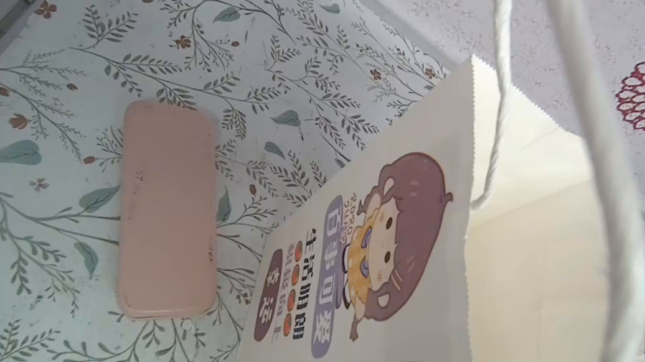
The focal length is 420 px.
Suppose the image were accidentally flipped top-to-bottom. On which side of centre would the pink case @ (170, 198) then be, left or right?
left
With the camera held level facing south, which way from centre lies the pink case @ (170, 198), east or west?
east
